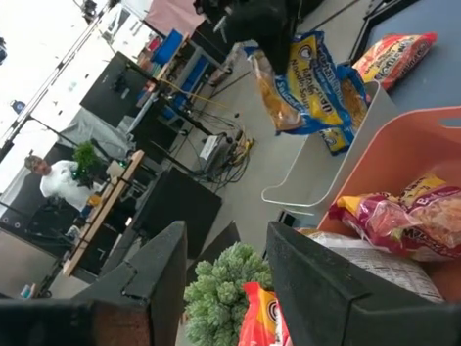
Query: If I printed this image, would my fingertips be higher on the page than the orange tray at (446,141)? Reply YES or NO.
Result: NO
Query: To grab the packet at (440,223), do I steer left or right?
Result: right
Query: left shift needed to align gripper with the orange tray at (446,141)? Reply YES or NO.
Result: NO
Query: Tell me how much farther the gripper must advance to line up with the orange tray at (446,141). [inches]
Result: approximately 8.9in
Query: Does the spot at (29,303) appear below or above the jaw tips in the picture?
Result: below
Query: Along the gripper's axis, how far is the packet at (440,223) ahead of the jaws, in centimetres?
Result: approximately 13.3cm
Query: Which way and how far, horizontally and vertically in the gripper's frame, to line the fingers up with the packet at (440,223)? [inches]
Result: right: 7.4in, down: 2.6in
